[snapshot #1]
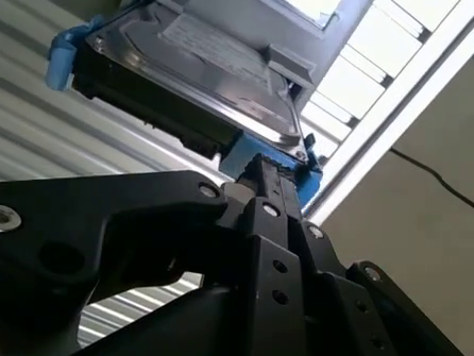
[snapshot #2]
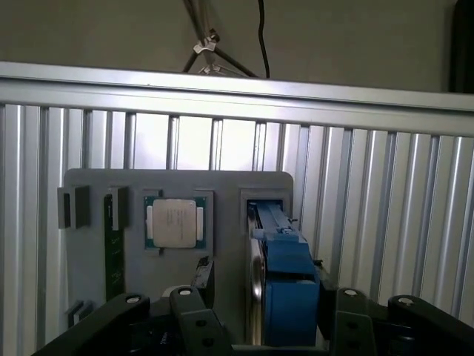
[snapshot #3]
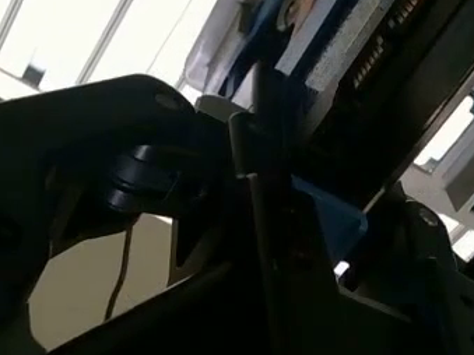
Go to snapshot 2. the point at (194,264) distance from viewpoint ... 10.5 inches
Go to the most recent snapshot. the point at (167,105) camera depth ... 4.3 inches
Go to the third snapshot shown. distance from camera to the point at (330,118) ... 4.7 inches
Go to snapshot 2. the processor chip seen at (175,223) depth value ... 10.0 inches
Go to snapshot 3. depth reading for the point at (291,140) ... 4.9 inches
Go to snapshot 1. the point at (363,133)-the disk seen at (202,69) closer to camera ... the disk seen at (202,69)
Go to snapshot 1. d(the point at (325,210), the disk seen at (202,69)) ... 9.1 inches
